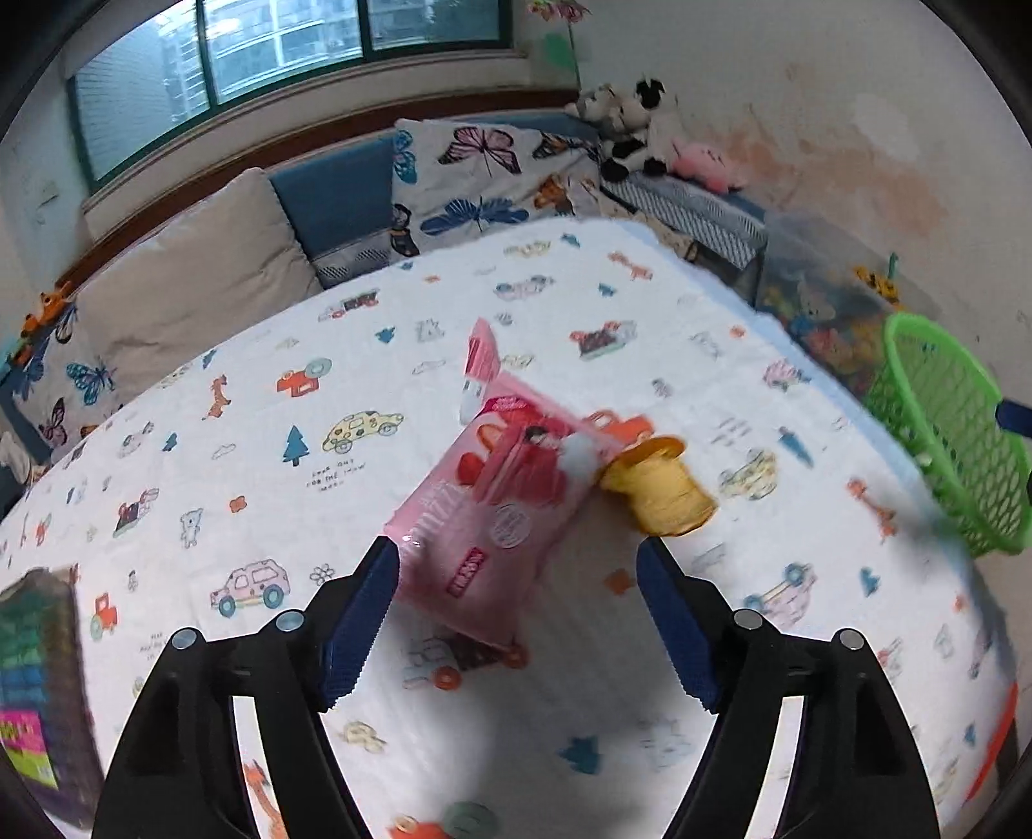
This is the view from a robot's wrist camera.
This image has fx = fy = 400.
**Question:** For a two-finger grasp, how wide is the pink snack wrapper at pixel column 475, row 534? Reply in plain English.
**Answer:** The pink snack wrapper at pixel column 475, row 534: about 0.060 metres.

**Question:** Along the viewing direction, how far away is the pink snack wrapper at pixel column 475, row 534? Reply in plain English.
**Answer:** I'd estimate 0.154 metres.

